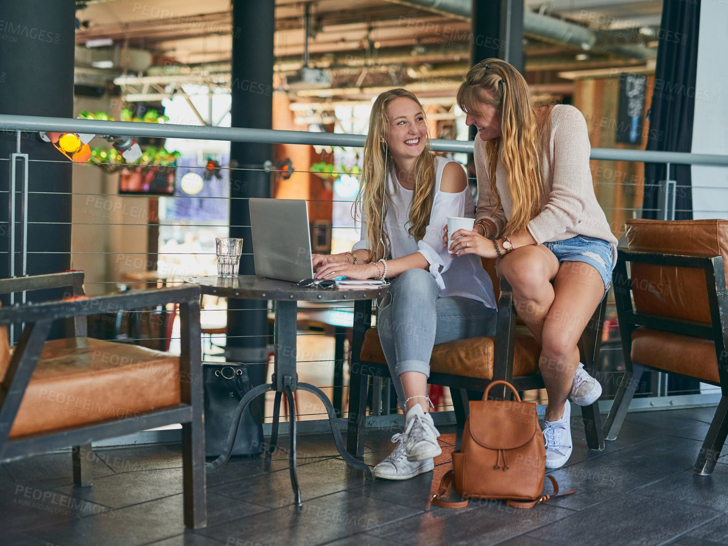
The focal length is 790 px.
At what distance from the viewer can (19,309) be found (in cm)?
164

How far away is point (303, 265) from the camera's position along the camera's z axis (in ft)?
7.49

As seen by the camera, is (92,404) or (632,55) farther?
(632,55)

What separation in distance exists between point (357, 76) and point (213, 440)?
10492mm

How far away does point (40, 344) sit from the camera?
167 centimetres

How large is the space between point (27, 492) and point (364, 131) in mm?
12166

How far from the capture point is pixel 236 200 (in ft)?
24.6

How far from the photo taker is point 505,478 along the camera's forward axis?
7.34 feet

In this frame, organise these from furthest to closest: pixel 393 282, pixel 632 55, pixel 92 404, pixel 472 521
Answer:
pixel 632 55
pixel 393 282
pixel 472 521
pixel 92 404

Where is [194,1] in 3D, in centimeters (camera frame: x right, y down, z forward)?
(-205, -329, 953)

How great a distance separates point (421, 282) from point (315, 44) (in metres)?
9.91

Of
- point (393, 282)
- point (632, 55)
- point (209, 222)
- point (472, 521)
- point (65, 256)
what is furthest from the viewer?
point (209, 222)

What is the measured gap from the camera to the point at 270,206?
235 centimetres

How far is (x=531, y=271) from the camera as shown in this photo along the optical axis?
2.45 meters

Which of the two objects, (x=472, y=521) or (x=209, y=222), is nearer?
(x=472, y=521)

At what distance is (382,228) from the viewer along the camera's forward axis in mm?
2796

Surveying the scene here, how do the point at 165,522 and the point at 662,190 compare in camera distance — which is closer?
the point at 165,522

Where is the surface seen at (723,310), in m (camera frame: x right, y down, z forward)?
(1.17, 0.12, 2.59)

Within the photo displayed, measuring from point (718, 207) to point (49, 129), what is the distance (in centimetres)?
343

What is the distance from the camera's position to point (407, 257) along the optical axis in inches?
102

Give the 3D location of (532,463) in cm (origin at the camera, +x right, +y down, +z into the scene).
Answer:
(47, 53, 222)

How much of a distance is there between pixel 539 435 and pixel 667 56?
8.82 feet

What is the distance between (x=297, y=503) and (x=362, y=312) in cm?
73
